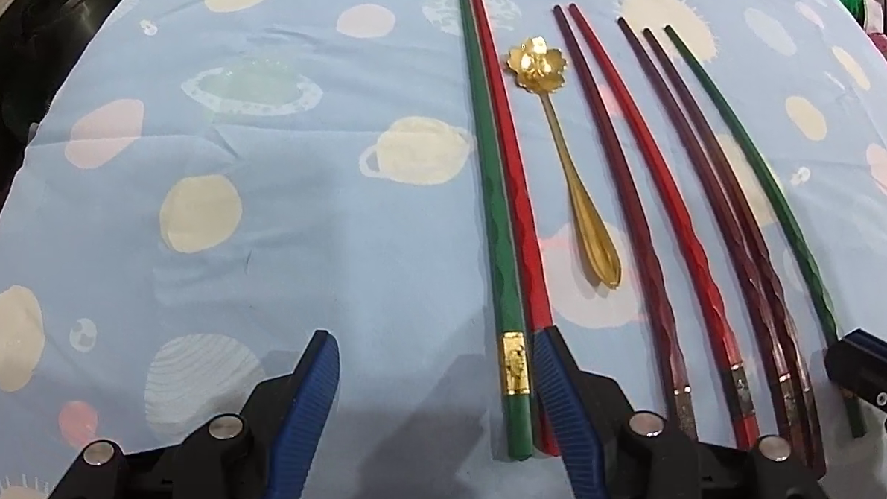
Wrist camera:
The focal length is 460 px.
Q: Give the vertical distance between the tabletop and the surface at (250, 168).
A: 0.000 metres.
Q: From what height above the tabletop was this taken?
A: 0.141 metres.
